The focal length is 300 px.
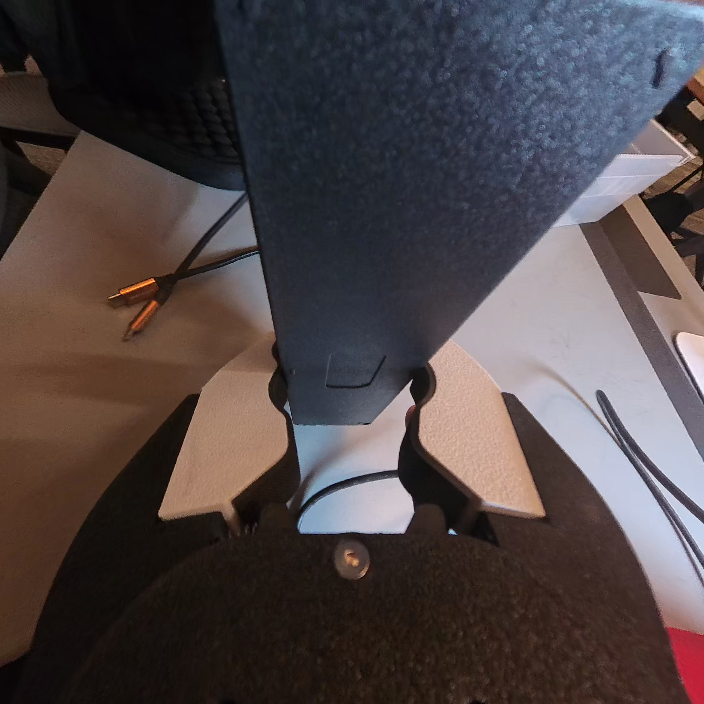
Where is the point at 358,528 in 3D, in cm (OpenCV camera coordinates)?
(0.4, 10.2, 17.2)

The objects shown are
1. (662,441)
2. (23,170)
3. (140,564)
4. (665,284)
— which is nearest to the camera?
(140,564)

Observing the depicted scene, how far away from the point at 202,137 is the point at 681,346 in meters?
0.543

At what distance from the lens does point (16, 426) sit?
148mm

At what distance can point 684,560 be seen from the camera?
22.3 cm

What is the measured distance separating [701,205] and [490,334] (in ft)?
7.317

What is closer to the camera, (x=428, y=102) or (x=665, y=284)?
(x=428, y=102)

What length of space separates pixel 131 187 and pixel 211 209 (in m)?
0.059

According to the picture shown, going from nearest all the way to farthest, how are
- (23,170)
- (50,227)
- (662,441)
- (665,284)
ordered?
(50,227) → (23,170) → (662,441) → (665,284)

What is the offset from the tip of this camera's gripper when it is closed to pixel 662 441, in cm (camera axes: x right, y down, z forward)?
(28.6, 9.1, 12.7)

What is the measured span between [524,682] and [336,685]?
2.4 cm

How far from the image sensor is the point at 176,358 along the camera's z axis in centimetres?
18.4

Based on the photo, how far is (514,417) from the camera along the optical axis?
82 millimetres

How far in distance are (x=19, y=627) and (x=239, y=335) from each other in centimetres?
16.0

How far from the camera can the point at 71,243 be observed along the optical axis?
19.7cm

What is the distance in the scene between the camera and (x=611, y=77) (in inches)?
1.28

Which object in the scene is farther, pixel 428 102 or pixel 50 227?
pixel 50 227

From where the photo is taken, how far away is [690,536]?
22.8cm

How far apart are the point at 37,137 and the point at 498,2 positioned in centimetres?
45.6

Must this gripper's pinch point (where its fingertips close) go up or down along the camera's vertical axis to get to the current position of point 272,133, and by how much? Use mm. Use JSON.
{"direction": "up", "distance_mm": 20}

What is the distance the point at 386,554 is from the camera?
50 millimetres

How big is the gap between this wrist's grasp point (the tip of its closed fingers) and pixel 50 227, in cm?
22.1

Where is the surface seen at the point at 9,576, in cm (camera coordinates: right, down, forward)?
(-14.6, 9.6, 12.6)

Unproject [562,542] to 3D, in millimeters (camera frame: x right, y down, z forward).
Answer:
(39, 36, 55)

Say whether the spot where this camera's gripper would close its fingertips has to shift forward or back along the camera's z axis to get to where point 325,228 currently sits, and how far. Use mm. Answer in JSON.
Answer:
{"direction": "back", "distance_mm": 94}

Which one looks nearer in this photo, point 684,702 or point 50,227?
point 684,702

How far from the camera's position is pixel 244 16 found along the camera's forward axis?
1.13 inches
